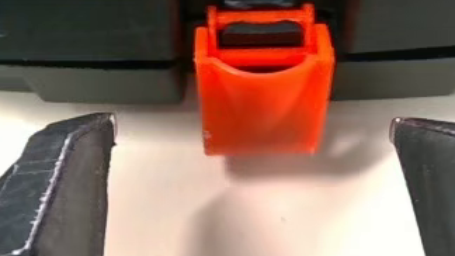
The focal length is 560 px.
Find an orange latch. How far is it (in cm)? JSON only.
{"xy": [259, 90], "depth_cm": 11.0}
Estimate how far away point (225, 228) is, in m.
0.14
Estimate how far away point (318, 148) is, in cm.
14.4
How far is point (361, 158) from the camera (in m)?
0.14
